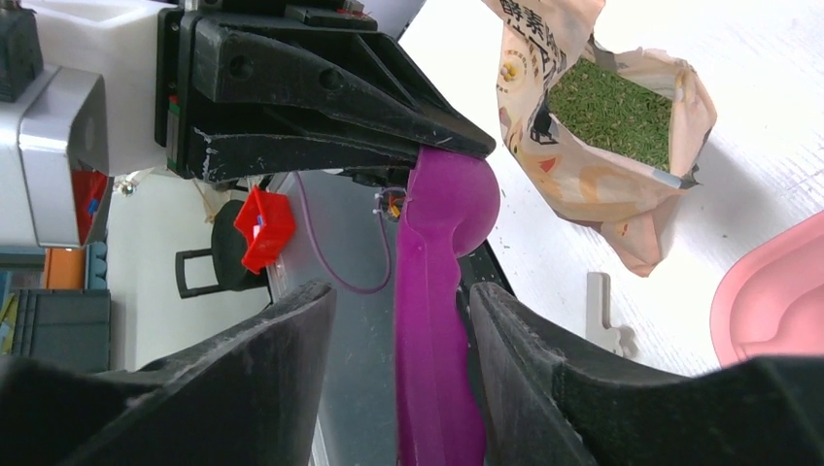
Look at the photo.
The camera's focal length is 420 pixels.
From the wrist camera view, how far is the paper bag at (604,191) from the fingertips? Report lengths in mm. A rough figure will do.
Approximately 236 millimetres.
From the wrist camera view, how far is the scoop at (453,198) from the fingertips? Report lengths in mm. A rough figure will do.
Approximately 46 millimetres.
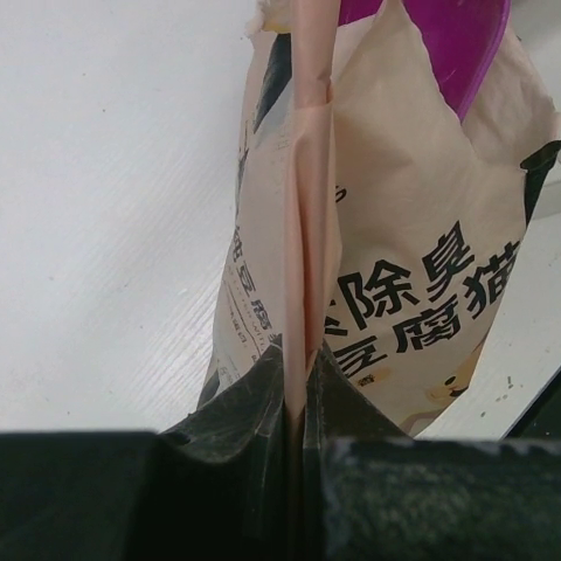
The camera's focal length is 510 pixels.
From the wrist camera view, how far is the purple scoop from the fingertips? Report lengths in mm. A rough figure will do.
Approximately 107 millimetres.
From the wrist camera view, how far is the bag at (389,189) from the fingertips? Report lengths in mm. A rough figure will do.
Approximately 50 millimetres.
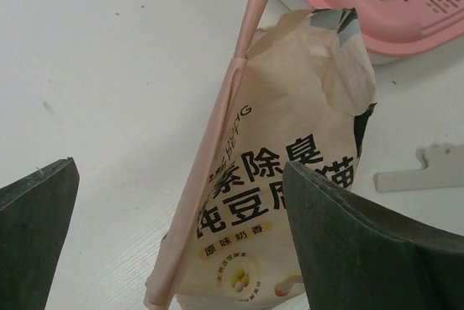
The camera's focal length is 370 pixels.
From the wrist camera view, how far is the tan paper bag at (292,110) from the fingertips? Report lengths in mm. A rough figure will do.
Approximately 88 millimetres.
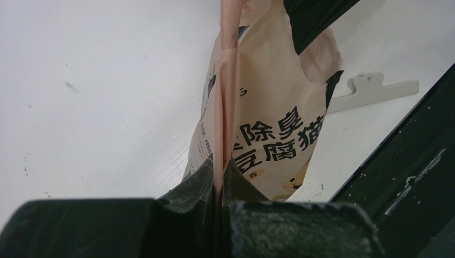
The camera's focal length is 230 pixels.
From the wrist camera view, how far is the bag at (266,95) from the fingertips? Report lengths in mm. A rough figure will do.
Approximately 49 millimetres.
